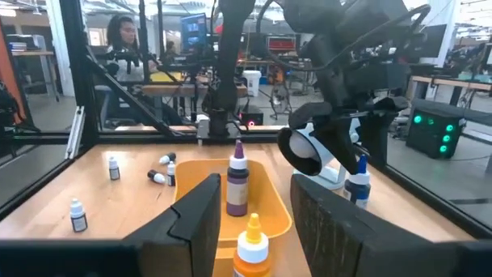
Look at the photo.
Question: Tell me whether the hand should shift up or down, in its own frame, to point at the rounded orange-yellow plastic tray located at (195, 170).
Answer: down

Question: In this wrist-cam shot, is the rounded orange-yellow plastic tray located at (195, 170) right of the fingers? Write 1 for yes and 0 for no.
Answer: 0

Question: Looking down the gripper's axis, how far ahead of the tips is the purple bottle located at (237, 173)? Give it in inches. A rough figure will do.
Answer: 10 inches

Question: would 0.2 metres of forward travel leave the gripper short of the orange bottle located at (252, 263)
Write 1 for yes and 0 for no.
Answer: 0

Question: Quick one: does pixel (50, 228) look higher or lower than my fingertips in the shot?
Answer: lower

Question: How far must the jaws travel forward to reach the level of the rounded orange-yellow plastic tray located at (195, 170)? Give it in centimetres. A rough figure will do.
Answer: 30 centimetres

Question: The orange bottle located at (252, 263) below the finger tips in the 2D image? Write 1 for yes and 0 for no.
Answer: 1

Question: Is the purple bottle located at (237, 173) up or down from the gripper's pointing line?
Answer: down

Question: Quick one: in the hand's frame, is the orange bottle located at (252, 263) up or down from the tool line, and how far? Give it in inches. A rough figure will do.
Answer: 5 inches down

